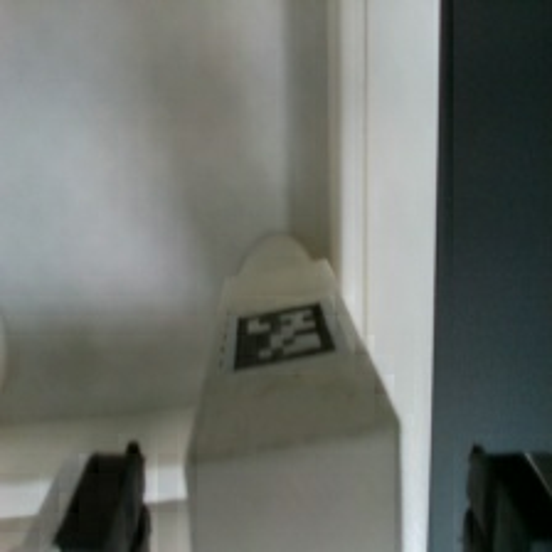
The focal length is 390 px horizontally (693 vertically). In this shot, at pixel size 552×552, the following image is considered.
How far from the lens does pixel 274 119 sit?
13.1 centimetres

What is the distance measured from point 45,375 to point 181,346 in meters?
0.049

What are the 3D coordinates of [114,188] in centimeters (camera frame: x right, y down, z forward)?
(-5.6, -1.6, 13.3)

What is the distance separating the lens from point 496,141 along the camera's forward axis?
0.446 ft

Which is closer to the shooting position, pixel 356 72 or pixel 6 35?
pixel 356 72

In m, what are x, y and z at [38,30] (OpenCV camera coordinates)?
(-0.078, -0.044, 0.126)

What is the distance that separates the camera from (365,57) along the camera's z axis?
10.5 cm

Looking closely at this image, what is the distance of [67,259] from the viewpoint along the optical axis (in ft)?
0.444

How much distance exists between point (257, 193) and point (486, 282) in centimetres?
8.5

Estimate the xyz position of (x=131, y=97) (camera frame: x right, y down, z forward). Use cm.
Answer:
(-4.9, -3.2, 12.9)

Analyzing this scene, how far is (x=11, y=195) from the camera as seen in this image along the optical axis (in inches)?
5.19

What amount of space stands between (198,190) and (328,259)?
47mm

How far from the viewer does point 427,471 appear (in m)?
0.123

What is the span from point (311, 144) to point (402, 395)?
0.055 meters

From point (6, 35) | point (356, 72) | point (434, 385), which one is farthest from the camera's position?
point (434, 385)

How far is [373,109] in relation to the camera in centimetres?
10.7

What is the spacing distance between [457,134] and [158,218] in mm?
104

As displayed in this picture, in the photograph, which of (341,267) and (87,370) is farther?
(87,370)

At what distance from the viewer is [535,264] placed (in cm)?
14.2

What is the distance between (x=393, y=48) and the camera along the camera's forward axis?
0.105 meters

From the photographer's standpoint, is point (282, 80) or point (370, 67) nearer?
point (370, 67)

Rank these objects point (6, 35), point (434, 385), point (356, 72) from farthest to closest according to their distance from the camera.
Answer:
point (434, 385) → point (6, 35) → point (356, 72)

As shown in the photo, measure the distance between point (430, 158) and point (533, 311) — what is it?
6.8cm
